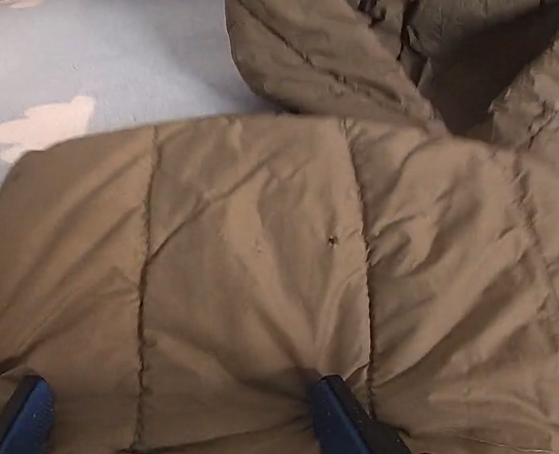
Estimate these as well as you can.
Query: which one closer to camera, the point at x=222, y=68 or the point at x=45, y=452?
Result: The point at x=45, y=452
Query: Depth estimate for the point at x=346, y=440, please. Report lengths in millimeters. Roughly is fine.
Result: ~86 mm
Query: what depth is the point at x=468, y=63 at
Report lengths in millimeters. Roughly is fine.
Result: ~308 mm
Query: Checking: how far is the point at x=261, y=441 from my camera right now? Report lengths in millimeters. Roughly is fine.
Result: ~99 mm
Query: camera to the point at x=259, y=184 distance pls
Report lengths in millimeters. Roughly is fine.
Result: ~144 mm
Query: Could you estimate how far the point at x=447, y=51 is from the camera? Report lengths in millimeters. Roughly is fine.
Result: ~323 mm
Query: I'd like to know the distance between the point at x=45, y=452 and the point at x=447, y=51. Report lengths in millimeters. Roughly is fine.
Result: ~388 mm
